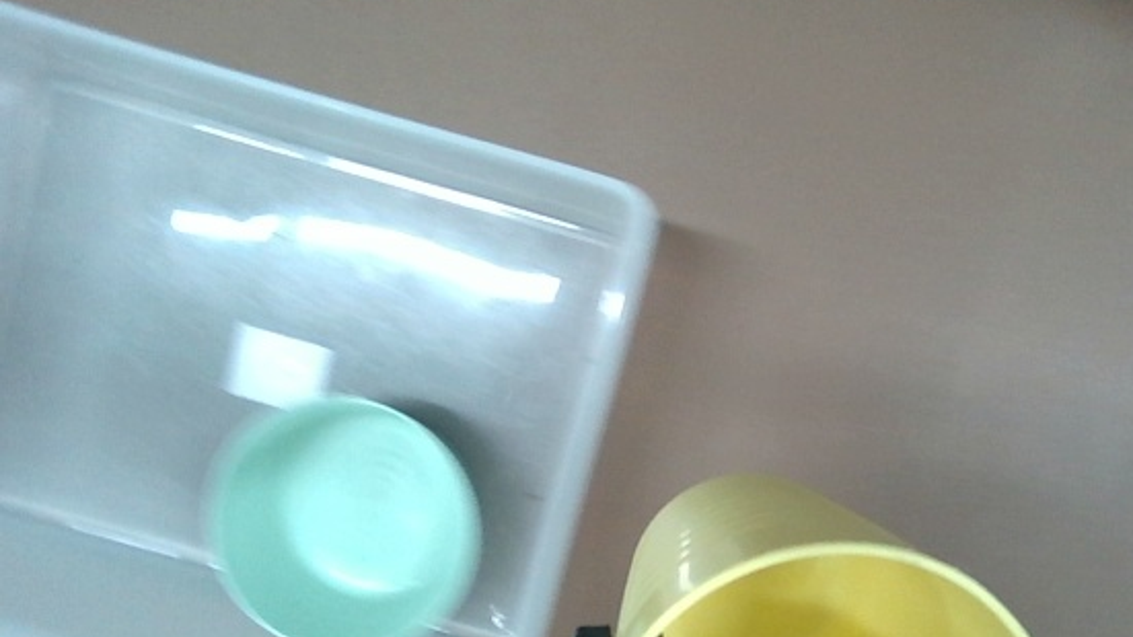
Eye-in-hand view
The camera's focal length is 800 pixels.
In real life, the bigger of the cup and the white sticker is the cup.
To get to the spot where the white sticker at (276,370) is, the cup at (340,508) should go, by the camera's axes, 28 millimetres left, 69 millimetres up and 9 millimetres back.
